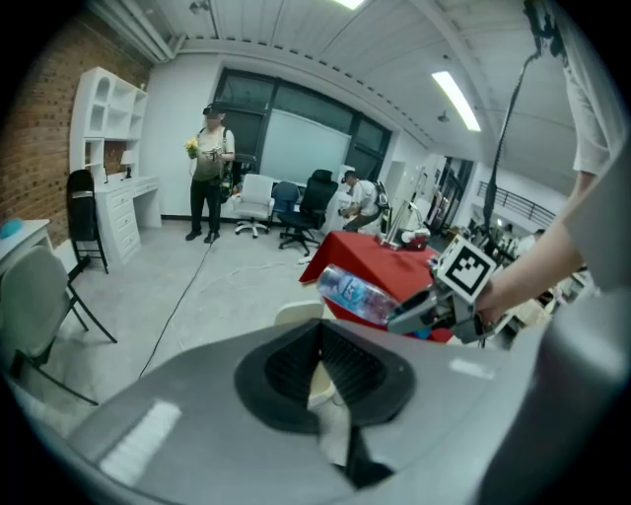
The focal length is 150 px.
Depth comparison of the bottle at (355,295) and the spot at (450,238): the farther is the spot at (450,238).
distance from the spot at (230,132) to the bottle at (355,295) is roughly 1.9 m
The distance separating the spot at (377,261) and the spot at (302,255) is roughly 1.5 m.
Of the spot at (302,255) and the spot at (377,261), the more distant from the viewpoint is the spot at (302,255).
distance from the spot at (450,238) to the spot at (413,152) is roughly 4.4 m
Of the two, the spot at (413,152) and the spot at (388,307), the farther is the spot at (413,152).
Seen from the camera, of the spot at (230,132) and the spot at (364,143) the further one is the spot at (364,143).
